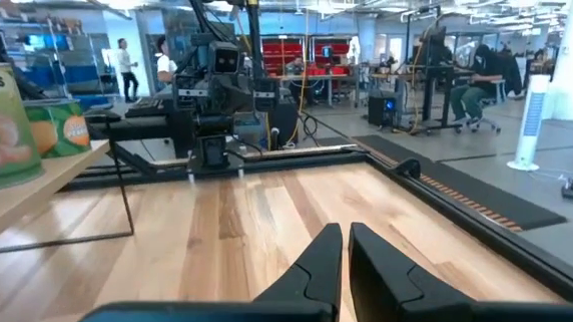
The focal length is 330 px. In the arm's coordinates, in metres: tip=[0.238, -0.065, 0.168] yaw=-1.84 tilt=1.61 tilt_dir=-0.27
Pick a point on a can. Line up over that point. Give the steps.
Can: at (56, 119)
Where the gripper would land: below the picture
Gap right in the picture: about -0.295 m
Gap up in the picture: about 0.263 m
Picture right, in the arm's axes = (cos(yaw), sin(yaw)) = (cos(-1.84), sin(-1.84)) = (-0.266, -0.964)
Picture up, in the arm's axes = (-sin(yaw), cos(yaw)) = (0.964, -0.266)
Move = gap right * picture right + gap up * picture up = -0.295 * (-0.266, -0.964) + 0.263 * (0.964, -0.266) = (0.332, 0.214) m
Goal = tip + move = (0.238, -0.065) + (0.332, 0.214) = (0.570, 0.149) m
Distance to move = sqrt(0.332^2 + 0.214^2) = 0.395 m
Already lined up (within 0.02 m)? 0.395 >= 0.02, so no
